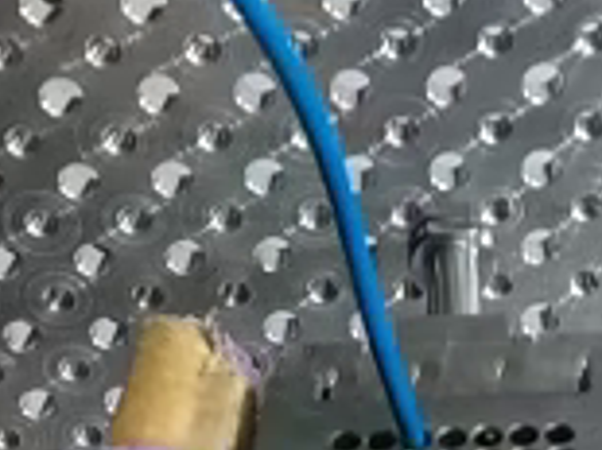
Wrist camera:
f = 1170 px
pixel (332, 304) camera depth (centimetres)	27.0
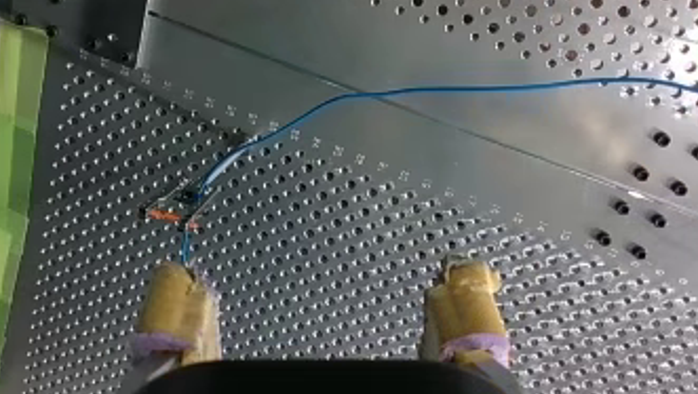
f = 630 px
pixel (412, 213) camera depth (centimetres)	55.0
